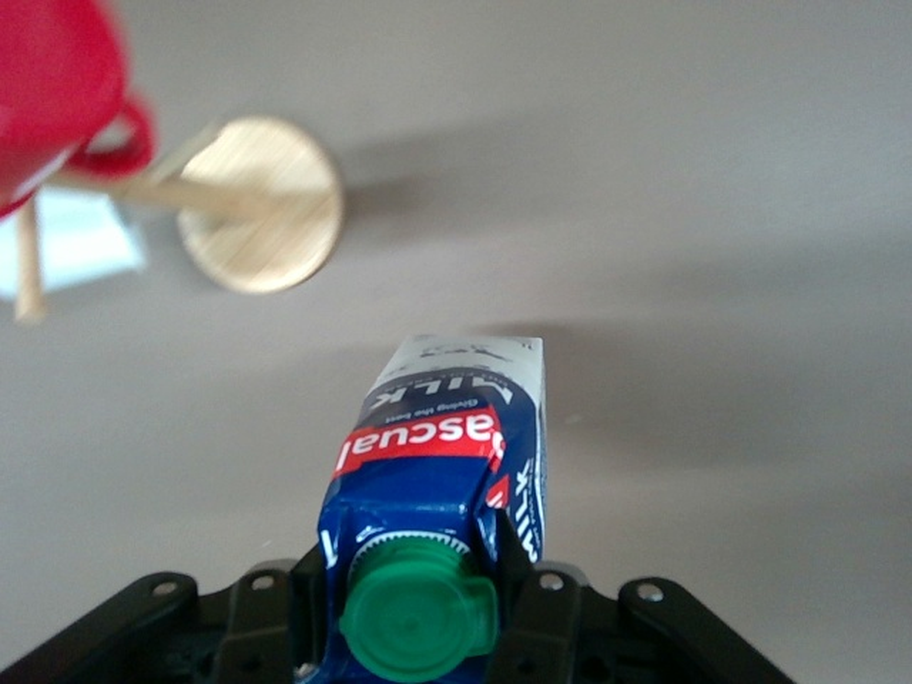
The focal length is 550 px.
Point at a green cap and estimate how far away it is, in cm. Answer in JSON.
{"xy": [419, 613], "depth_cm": 11.9}
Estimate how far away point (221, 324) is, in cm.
43.9
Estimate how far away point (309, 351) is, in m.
0.433
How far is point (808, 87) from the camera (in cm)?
36.4
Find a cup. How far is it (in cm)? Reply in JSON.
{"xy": [64, 77], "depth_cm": 14.5}
